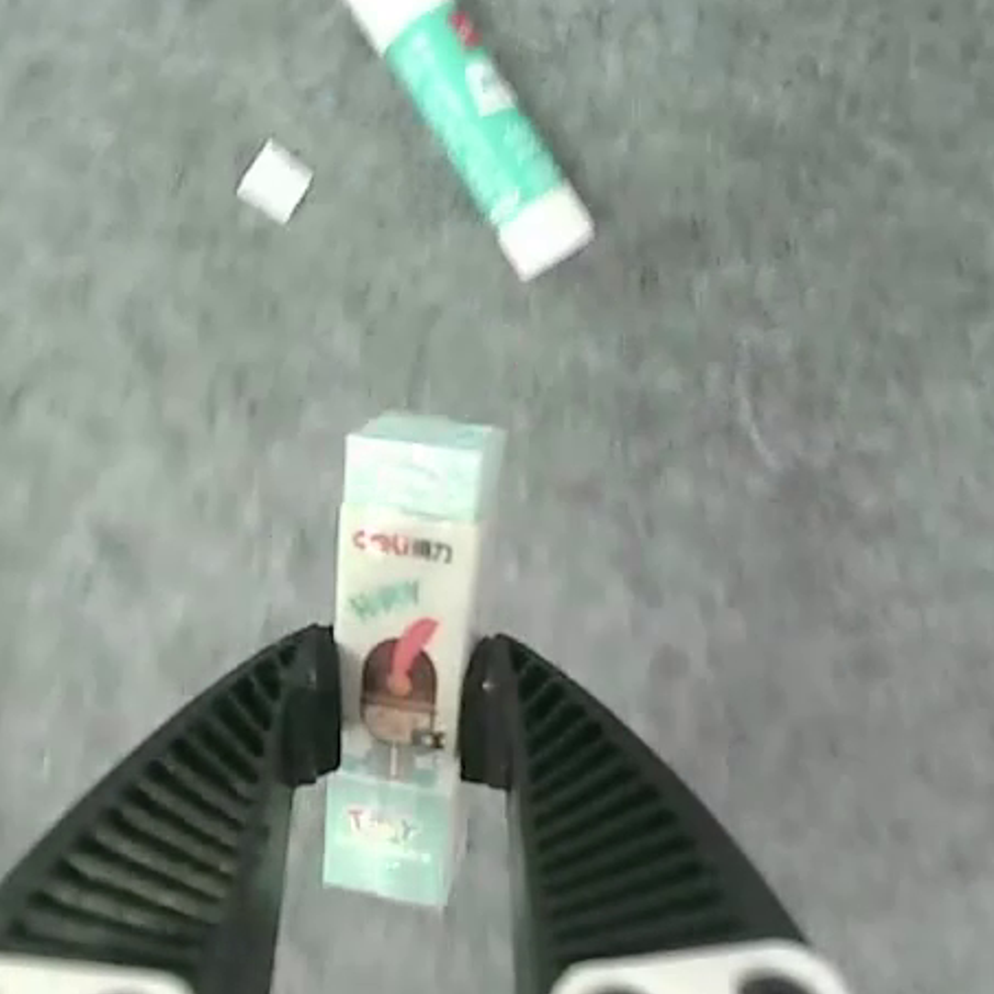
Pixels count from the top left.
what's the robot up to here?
The gripper is grasping a small Deli-branded box on a grey surface.
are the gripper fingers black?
yes, black and ribbed
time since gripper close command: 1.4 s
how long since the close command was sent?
It's been 1.4 s since the gripper close command.
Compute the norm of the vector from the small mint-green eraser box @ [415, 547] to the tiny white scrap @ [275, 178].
15 centimeters.
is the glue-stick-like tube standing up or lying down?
lying on its side
